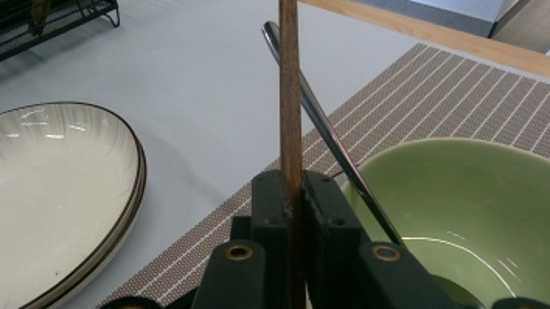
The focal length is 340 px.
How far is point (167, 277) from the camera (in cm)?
20.9
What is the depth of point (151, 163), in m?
0.27
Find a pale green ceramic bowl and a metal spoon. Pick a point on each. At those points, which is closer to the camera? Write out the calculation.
Pale green ceramic bowl: at (488, 207), depth ~ 17.1 cm
Metal spoon: at (341, 154), depth ~ 15.0 cm
Depths: 15.0 < 17.1
Closer to the camera: metal spoon
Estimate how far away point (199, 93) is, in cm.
32.8
